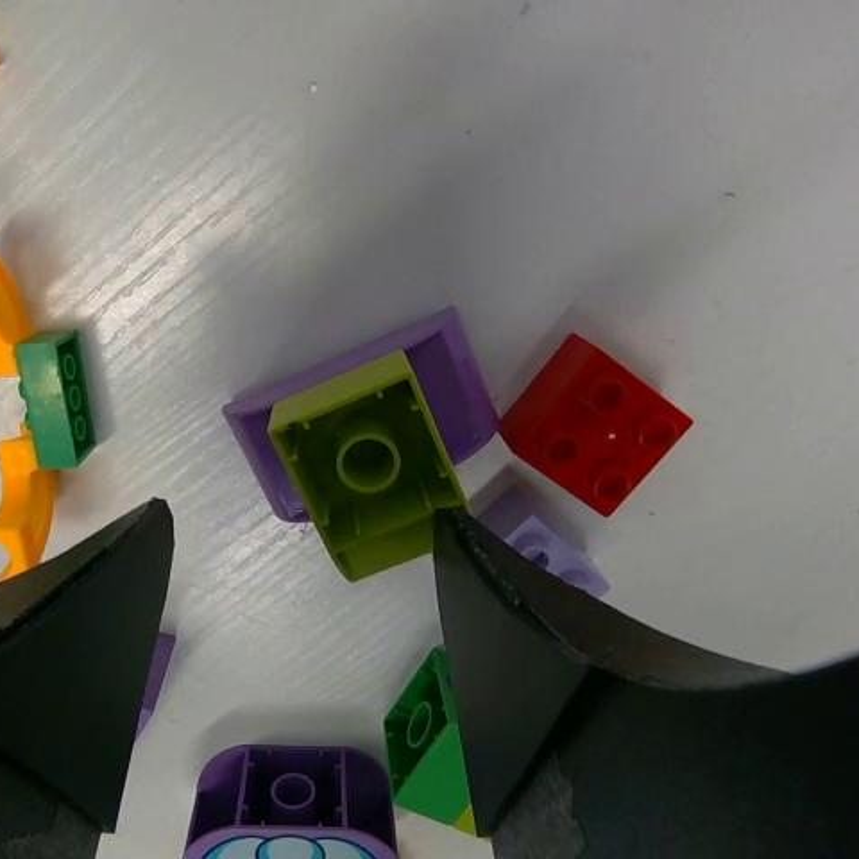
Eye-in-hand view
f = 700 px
The answer for where the purple rounded brick located at (292, 815) is vertically in the image relative to the red brick located at (596, 423) is down.
If the small green brick located at (59, 399) were picked up and set down at the purple rounded brick located at (292, 815), it would have traveled across the image to the right.
If the upside-down lime brick located at (367, 462) were picked up and set down at the red brick located at (596, 423), it would have traveled across the image to the right.
Considering only the image's vertical axis, the way the upside-down lime brick located at (367, 462) lies from the purple rounded brick located at (292, 815) is up.
Along the image's vertical axis, the purple rounded brick located at (292, 815) is displaced from the small green brick located at (59, 399) in this direction: down.
